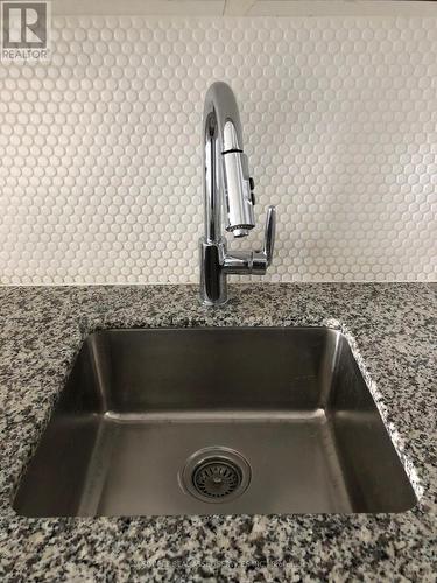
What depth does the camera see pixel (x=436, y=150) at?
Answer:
about 42.5 inches
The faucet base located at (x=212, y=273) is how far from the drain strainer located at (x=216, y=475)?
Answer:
about 12.9 inches
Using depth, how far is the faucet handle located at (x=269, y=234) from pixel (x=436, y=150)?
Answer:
about 13.1 inches
